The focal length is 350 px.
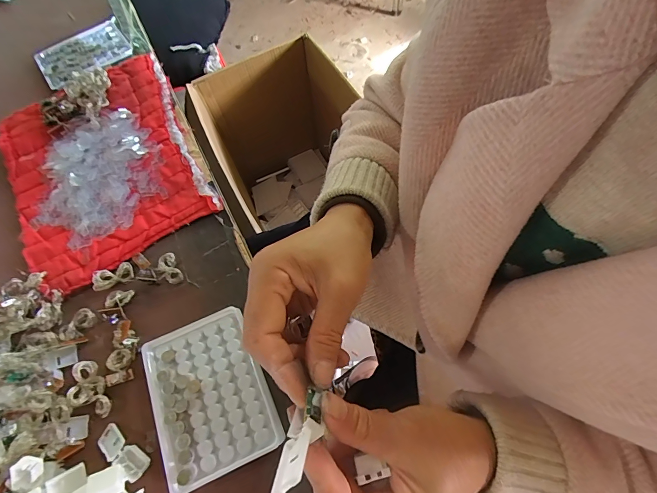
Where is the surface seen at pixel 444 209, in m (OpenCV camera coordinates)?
(0.072, -0.024, 0.217)

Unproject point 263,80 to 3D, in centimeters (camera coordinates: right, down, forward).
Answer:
(-17.0, -43.4, 88.9)

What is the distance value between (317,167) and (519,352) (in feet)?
3.465

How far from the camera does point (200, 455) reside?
296mm

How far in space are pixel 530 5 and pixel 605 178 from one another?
99 millimetres

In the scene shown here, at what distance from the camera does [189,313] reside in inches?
14.41

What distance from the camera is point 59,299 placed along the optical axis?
36.4 cm

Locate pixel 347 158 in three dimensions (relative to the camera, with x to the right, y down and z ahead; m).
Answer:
(0.016, -0.078, 0.303)

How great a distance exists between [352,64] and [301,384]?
1561 mm

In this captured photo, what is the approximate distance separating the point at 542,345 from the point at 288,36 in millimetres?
1738

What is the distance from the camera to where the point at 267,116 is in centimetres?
100.8

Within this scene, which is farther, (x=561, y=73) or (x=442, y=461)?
(x=442, y=461)

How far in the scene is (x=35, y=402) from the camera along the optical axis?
1.024ft

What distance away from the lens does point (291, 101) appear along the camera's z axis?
1.008 metres

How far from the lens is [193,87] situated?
79.8 cm

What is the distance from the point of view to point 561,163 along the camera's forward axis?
171 mm

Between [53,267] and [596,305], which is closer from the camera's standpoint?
[596,305]

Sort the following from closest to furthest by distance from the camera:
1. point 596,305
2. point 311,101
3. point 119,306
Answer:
point 596,305 < point 119,306 < point 311,101

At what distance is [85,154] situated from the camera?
434mm

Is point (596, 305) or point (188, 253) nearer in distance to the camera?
point (596, 305)

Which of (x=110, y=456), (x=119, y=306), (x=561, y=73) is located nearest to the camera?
(x=561, y=73)

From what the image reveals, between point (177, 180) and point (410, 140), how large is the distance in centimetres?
30.6

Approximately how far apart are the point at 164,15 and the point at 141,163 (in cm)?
65.5
